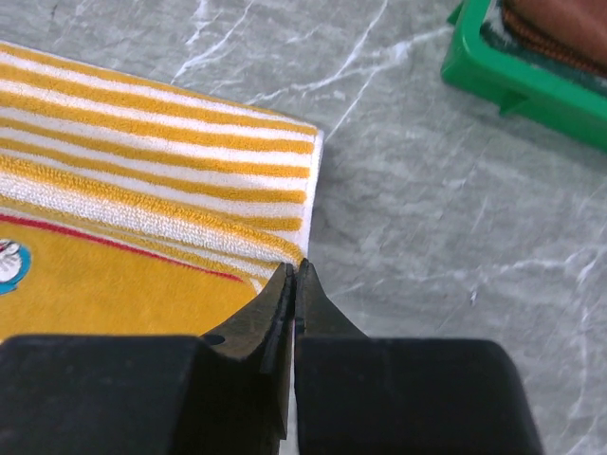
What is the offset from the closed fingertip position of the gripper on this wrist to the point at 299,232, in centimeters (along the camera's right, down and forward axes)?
(-0.1, -1.4, 5.7)

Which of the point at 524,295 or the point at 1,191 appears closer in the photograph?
the point at 1,191

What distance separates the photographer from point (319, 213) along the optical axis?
262 mm

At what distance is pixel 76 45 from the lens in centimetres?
24.6

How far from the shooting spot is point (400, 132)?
267mm

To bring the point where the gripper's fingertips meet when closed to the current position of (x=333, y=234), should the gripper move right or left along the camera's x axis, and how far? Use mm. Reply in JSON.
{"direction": "right", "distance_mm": 21}

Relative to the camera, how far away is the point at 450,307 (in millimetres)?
271

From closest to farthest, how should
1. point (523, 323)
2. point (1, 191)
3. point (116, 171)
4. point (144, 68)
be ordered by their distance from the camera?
point (1, 191), point (116, 171), point (144, 68), point (523, 323)

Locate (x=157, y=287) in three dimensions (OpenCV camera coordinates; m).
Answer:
(-0.100, 0.040, 0.242)

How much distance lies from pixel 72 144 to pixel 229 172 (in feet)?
0.328

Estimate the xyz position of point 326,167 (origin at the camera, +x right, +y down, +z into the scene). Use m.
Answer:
(0.011, -0.041, 0.262)

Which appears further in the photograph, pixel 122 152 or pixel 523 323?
pixel 523 323

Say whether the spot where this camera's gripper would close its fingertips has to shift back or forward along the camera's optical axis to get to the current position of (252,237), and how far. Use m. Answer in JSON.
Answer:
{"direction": "forward", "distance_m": 0.021}

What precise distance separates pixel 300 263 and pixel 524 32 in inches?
8.15

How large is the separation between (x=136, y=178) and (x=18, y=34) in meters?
0.132

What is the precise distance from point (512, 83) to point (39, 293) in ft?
1.046

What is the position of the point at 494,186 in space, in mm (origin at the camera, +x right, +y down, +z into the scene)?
(136, -29, 274)

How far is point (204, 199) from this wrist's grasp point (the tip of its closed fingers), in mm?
98

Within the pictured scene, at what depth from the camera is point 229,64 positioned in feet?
0.838

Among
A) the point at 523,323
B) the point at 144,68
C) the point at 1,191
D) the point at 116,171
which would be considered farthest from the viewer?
the point at 523,323

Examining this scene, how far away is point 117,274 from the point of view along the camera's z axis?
9.45 inches

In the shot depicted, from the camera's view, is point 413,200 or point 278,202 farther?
point 413,200

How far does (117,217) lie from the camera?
0.553ft

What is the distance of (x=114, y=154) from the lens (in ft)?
0.752

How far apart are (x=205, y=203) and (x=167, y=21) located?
5.30 inches

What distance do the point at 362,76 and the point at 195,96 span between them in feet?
0.382

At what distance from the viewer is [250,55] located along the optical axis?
25.7 cm
